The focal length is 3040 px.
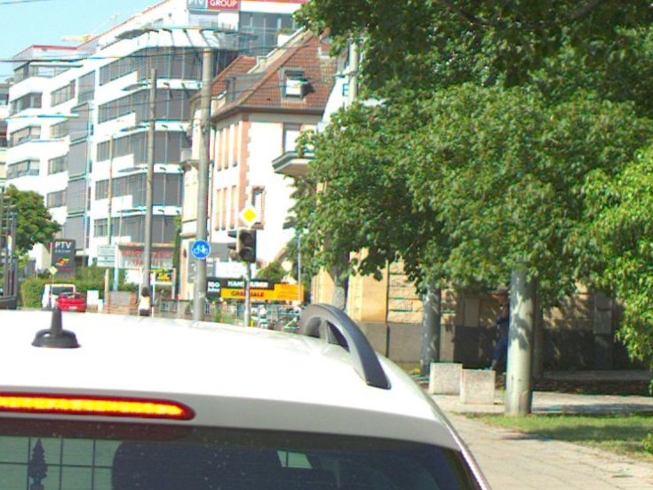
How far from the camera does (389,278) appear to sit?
59.2 metres

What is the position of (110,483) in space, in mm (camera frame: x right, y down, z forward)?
(-271, 298, 3823)

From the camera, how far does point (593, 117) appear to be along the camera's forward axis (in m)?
38.4

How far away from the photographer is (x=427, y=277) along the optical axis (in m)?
59.2

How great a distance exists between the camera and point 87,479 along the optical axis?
3.89m

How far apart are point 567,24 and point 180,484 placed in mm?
25255

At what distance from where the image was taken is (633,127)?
126 ft

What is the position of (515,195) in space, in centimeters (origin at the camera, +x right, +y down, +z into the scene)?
(248, -64, 4035)

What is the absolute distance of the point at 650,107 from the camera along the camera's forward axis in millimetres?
38440

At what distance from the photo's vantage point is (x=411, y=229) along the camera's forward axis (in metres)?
52.4

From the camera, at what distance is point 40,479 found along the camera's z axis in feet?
12.8

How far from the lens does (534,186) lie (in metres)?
40.4

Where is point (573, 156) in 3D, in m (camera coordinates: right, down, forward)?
(3.14, -1.11, 39.12)
